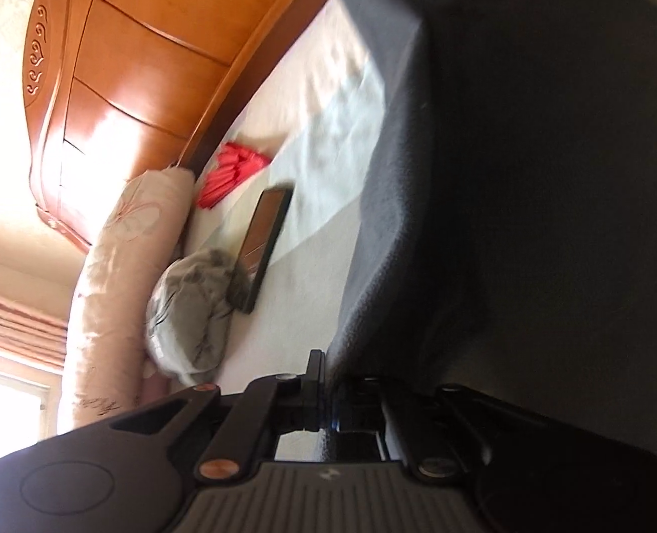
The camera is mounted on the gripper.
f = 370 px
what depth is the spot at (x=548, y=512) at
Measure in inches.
1.7
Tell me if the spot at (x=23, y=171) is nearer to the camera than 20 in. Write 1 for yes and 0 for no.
0
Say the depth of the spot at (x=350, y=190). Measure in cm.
32.1
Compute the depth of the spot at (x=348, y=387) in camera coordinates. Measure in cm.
10.8
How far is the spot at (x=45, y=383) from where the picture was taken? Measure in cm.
170.2
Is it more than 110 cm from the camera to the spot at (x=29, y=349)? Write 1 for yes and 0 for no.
1
